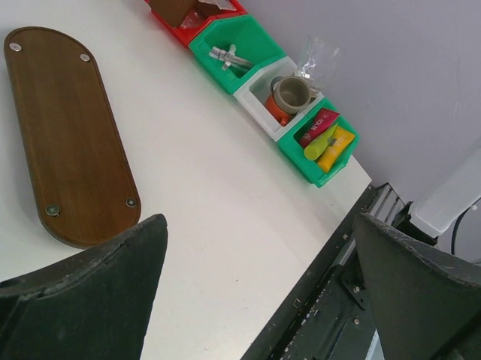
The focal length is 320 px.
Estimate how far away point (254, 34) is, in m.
0.708
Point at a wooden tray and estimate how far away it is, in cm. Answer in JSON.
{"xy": [86, 194], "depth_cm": 34.5}
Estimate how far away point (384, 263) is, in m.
0.111
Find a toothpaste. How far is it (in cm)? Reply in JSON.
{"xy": [327, 115], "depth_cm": 69.3}
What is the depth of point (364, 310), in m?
0.549
